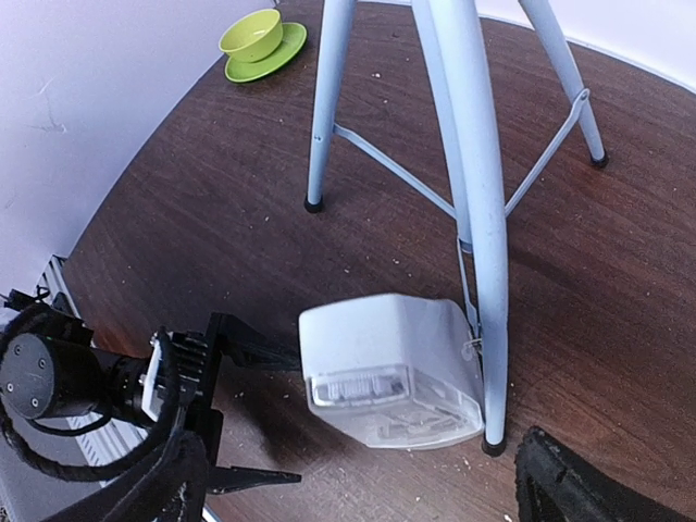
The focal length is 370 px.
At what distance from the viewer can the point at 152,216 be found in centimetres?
48.5

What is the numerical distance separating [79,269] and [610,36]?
882 millimetres

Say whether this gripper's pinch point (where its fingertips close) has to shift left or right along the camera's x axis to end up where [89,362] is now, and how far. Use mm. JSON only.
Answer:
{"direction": "left", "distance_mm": 192}

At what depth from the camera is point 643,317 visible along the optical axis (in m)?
0.247

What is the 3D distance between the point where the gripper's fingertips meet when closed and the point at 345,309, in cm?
5.0

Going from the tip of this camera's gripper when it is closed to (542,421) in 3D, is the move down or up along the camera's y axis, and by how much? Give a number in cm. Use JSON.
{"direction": "down", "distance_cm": 7.5}

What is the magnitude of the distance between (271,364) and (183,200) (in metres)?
0.298

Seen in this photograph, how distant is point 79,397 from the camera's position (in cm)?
19.0

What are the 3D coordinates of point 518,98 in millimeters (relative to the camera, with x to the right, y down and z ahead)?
(189, -183, 367)

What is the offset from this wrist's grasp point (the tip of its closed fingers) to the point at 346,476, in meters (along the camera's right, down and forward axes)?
(-0.008, 0.133, 0.187)

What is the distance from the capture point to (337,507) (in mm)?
270

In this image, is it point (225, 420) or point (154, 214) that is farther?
point (154, 214)

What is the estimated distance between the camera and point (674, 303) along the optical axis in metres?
0.239

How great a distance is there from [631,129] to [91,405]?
1.841ft

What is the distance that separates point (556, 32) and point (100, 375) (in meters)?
0.360

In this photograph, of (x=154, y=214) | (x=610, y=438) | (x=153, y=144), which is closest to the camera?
(x=610, y=438)

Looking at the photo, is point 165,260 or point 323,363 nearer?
point 323,363

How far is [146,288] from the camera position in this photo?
0.435m

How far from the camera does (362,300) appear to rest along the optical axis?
4.92 inches

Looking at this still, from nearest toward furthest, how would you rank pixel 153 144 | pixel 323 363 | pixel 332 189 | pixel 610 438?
pixel 323 363
pixel 610 438
pixel 332 189
pixel 153 144

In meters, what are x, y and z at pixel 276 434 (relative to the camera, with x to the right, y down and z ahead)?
(-0.071, 0.164, 0.313)

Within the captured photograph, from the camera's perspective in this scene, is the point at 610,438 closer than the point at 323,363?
No

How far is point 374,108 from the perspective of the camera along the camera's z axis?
0.424m

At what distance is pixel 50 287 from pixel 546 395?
0.782 m

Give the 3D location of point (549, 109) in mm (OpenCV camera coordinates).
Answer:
(219, -167, 349)

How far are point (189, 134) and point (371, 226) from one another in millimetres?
370

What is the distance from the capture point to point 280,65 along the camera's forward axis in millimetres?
504
